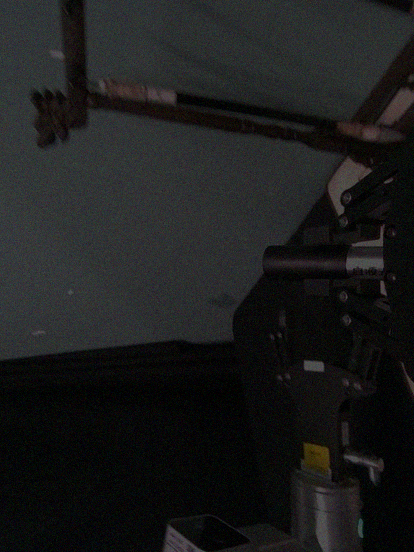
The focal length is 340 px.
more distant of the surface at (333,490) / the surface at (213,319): surface at (213,319)
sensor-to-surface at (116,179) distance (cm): 45.0
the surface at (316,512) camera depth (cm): 27.6
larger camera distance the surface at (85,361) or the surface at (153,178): surface at (85,361)
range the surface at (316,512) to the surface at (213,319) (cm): 60.5
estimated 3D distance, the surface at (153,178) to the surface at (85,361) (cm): 59.7
